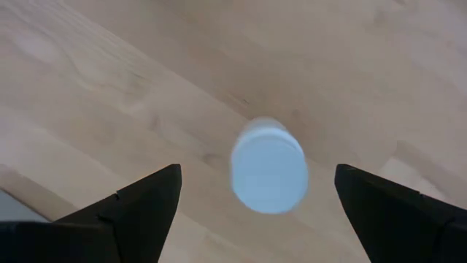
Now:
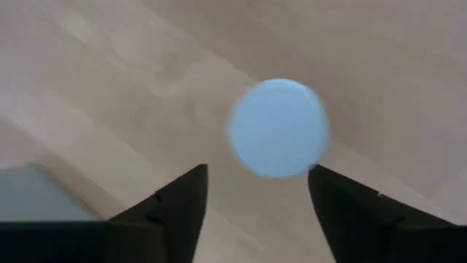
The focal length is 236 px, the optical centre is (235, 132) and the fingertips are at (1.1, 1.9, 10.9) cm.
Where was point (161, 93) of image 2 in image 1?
[129, 111]
